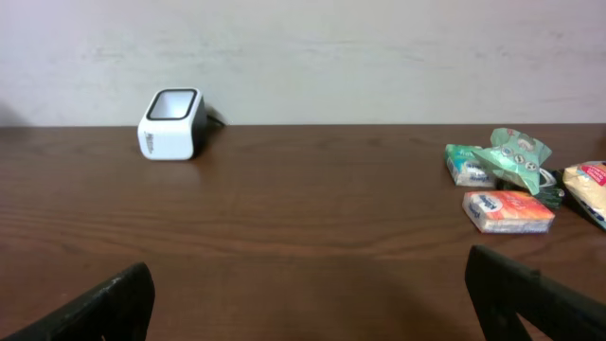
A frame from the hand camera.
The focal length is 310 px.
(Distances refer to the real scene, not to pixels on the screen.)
### Tell me how far it is between the point at <326, 17> and the point at <558, 217>.
It's about 0.436 m.

### In three-dimensional space, how far apart are the point at <560, 153> and the point at <179, 184>?
That's roughly 0.598 m.

### Next, the distance between the point at <239, 231> and the point at <92, 168>.
Around 0.307 m.

### how far away is the point at <239, 231> from the camera in this shot
Looks like 0.357 m.

### The point at <213, 319> is it farther from camera than the point at <326, 17>?
No.

### Estimate how far from the lens the point at <179, 184> is.
It's 0.447 m away.

### What is the distance between the camera and the point at <558, 217>?
About 0.360 m from the camera.

### Where along the depth axis is the point at <92, 168>, counting from the camera?
Looks like 0.492 m.

